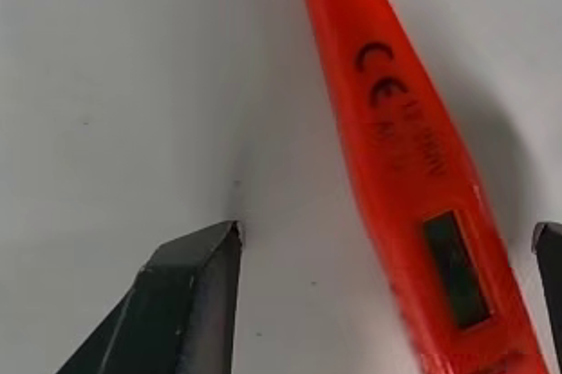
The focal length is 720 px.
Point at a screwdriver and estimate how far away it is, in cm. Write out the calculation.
Location: (425, 210)
Opposite edges: (349, 174), (457, 133)
Apparent size = √((457 − 349)² + (174 − 133)²) = 116 px
Actual size ≈ 1.5 cm
Depth = focal length × actual size / apparent size = 720 × 1.5 / 116 = 9.3 cm
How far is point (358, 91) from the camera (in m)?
0.093
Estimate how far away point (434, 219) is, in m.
0.094
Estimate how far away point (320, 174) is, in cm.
9.6
